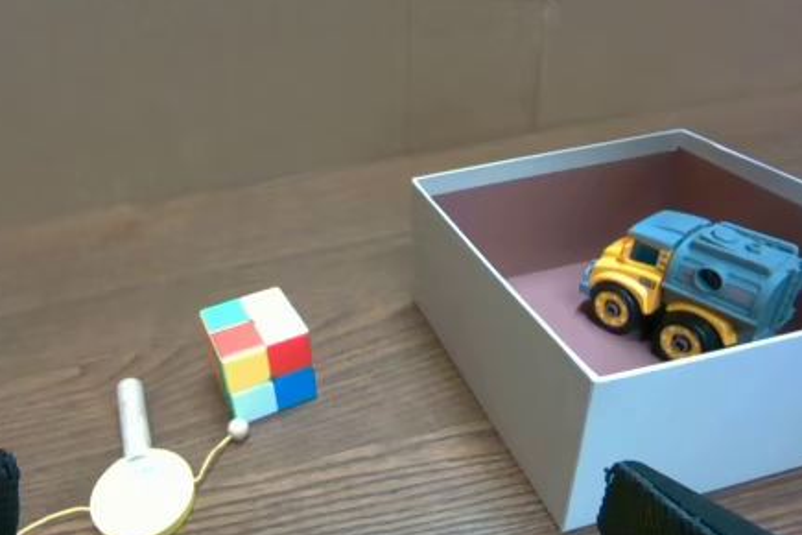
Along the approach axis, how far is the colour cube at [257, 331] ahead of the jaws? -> 20.6 cm
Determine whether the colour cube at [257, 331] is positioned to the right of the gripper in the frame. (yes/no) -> no
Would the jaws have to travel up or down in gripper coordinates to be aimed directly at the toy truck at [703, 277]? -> down
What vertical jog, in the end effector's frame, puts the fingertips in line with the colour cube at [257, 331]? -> down: 10.0 cm
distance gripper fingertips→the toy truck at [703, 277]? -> 30.6 cm
